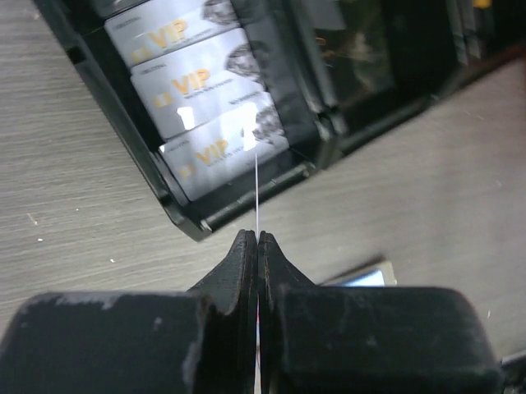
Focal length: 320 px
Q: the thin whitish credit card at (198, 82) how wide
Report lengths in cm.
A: 5.3 cm.
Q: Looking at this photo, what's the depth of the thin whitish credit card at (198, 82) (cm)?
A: 23.8 cm.
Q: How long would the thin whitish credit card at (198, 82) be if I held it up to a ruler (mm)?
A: 89 mm.
